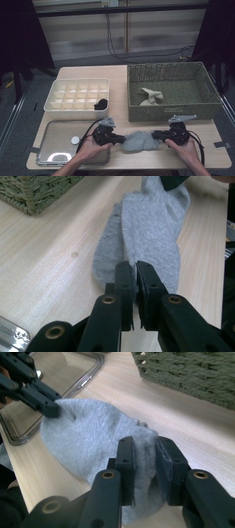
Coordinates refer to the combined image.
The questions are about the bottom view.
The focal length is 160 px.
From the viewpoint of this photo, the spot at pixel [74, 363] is 30.5 centimetres away.
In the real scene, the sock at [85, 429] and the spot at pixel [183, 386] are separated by 10.5 centimetres, point to point.
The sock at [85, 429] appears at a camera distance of 15.6 centimetres.
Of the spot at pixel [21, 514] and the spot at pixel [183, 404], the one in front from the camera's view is the spot at pixel [183, 404].
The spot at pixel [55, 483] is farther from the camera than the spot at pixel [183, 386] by 2.7 centimetres.
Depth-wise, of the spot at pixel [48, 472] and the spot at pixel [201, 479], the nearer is the spot at pixel [201, 479].
